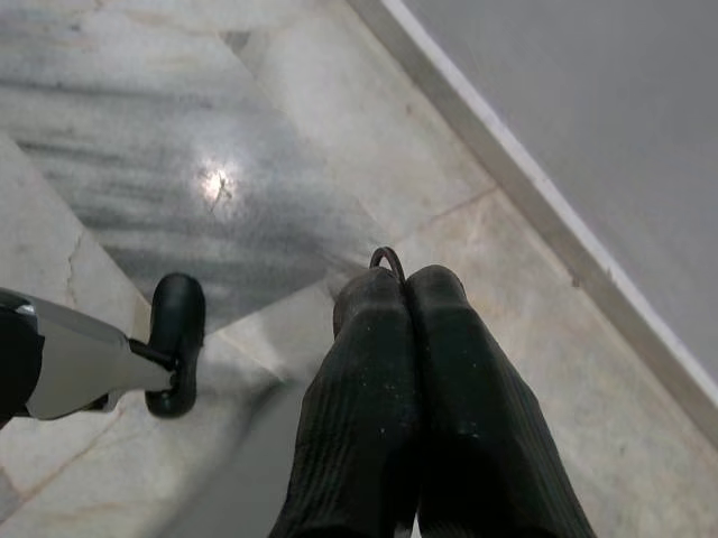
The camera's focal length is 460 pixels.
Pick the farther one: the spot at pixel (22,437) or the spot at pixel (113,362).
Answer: The spot at pixel (22,437)
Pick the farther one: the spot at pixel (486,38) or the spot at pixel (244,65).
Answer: The spot at pixel (244,65)
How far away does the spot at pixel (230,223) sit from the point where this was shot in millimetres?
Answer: About 631 millimetres
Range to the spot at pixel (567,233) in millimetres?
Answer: About 585 millimetres
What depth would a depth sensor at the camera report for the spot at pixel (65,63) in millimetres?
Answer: About 640 millimetres
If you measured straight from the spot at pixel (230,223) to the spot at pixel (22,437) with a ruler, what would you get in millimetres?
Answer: About 387 millimetres
